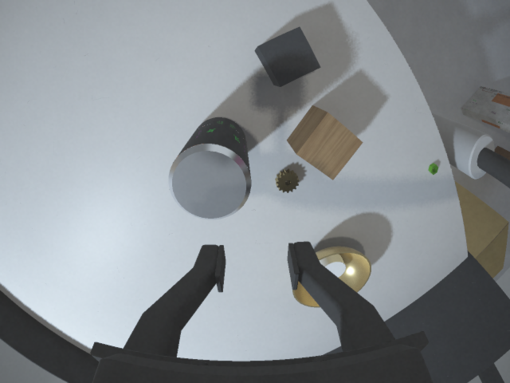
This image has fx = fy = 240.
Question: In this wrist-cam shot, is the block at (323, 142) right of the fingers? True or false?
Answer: True

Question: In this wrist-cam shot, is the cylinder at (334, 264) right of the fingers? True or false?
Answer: True

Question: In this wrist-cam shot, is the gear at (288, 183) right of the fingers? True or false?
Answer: True

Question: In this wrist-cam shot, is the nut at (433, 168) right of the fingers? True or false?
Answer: True

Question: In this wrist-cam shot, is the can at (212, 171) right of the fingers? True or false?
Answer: False

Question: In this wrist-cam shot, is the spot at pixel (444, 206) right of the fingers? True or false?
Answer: True

